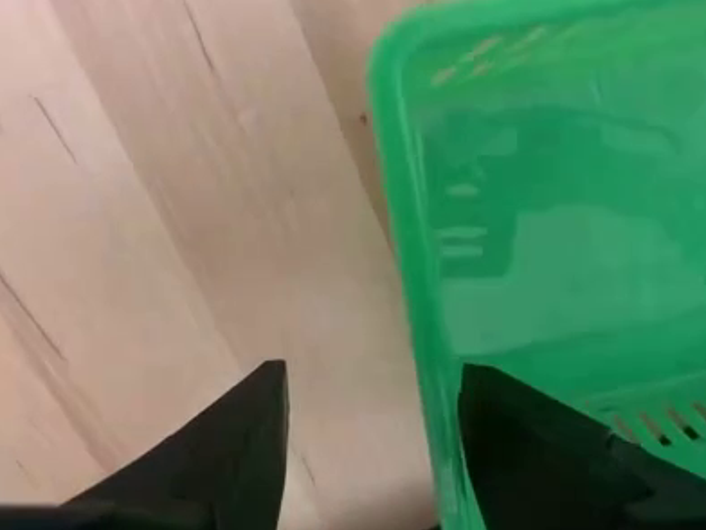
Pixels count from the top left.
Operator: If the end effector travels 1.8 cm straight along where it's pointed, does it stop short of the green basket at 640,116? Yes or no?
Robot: Yes.
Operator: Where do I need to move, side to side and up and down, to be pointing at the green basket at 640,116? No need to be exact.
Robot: Right by 6 cm, up by 4 cm.
